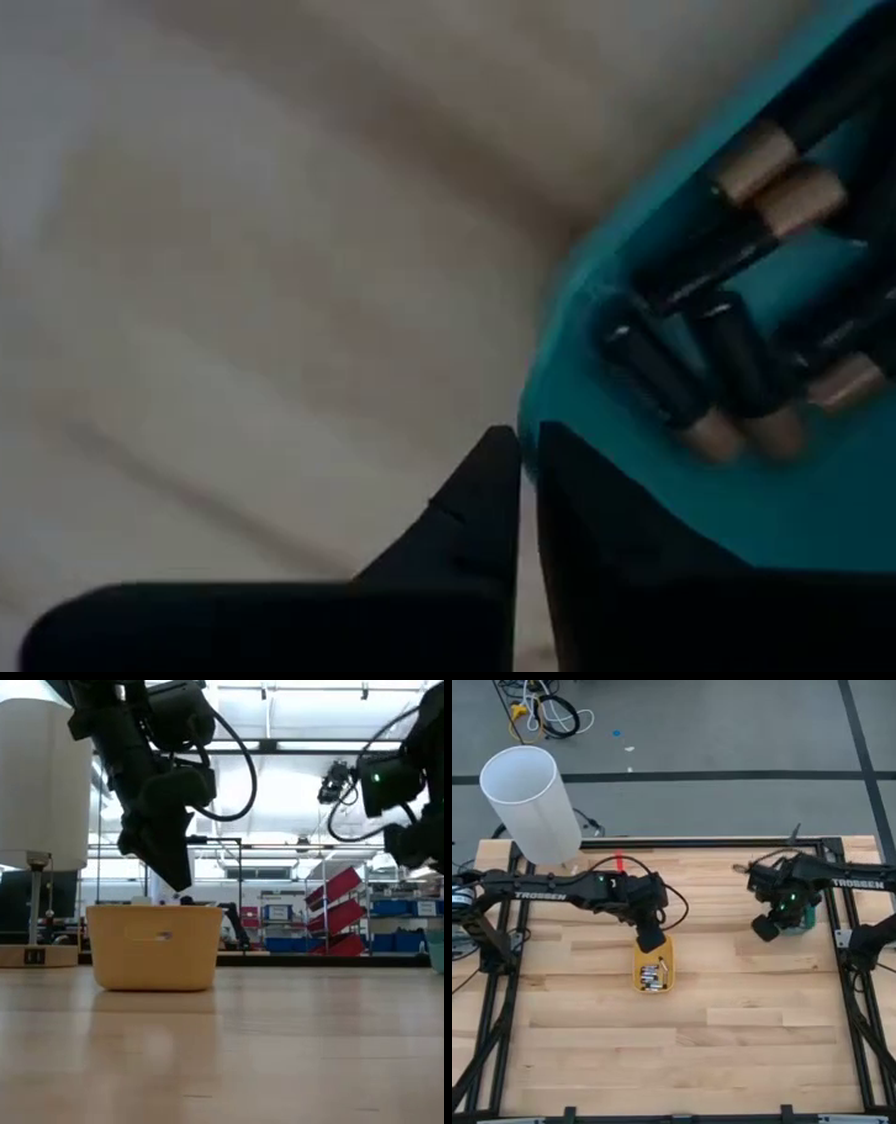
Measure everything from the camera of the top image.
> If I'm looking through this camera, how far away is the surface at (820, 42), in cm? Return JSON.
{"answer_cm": 13.1}
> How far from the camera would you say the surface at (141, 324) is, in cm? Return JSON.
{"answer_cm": 17.1}
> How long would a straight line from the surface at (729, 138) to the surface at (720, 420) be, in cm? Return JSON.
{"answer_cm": 7.4}
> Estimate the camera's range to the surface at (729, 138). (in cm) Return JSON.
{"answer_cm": 13.6}
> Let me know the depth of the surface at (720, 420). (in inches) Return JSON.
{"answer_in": 6.4}
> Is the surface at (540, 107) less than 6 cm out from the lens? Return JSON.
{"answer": false}
